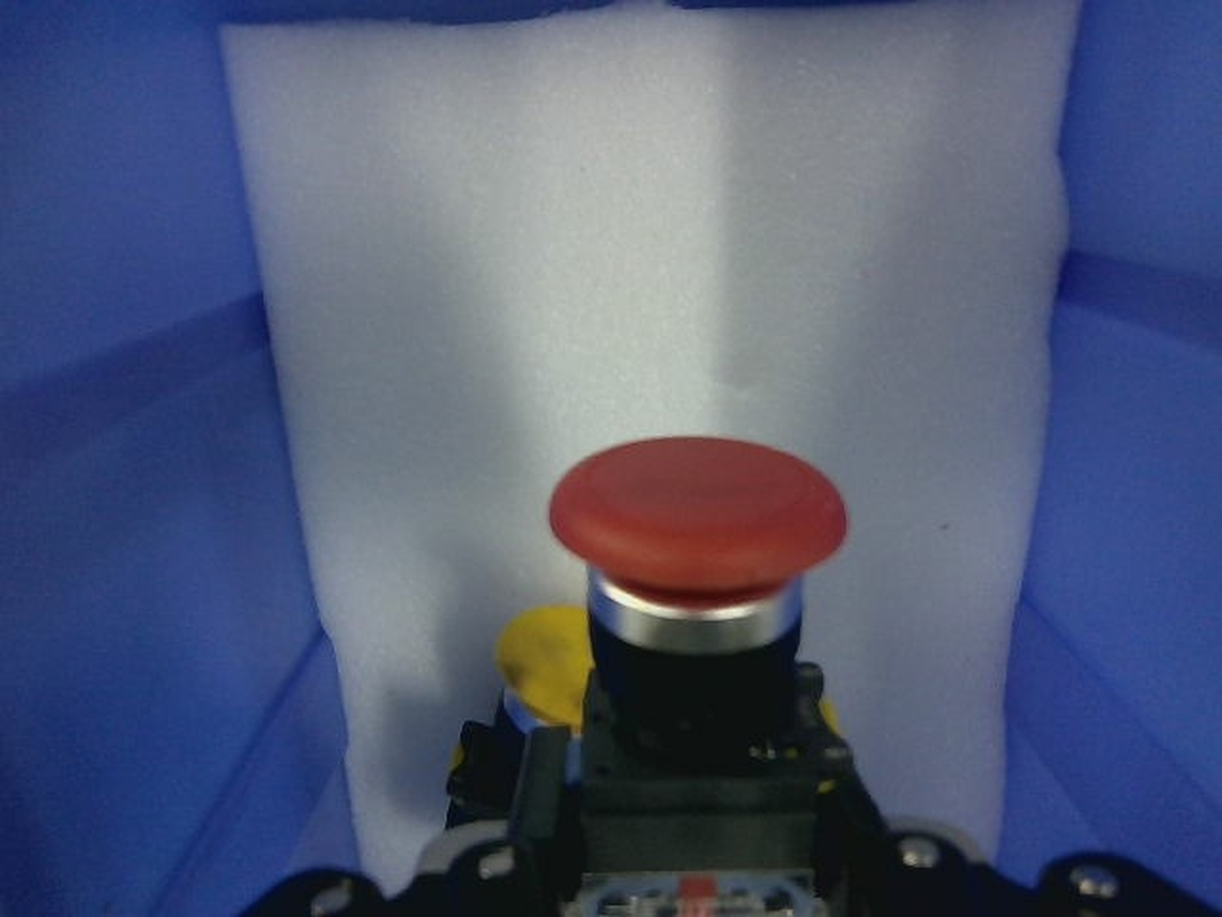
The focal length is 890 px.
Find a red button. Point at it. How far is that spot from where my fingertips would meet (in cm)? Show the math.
Where the fingertips would meet: at (680, 778), depth ≈ 16.0 cm
Red button: at (694, 516), depth ≈ 13.1 cm
Ahead = object depth − fingertip depth = 13.1 − 16.0 = -2.9 cm
Right of the fingertips ≈ 0.0 cm
Down from the fingertips ≈ -4.9 cm
Straight-line distance = √(ahead² + right² + down²) = √((-2.9)² + 0.0² + (-4.9)²) = 5.7 cm
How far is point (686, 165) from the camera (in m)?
0.187
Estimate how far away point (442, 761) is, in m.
0.235
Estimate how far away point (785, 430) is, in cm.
20.6
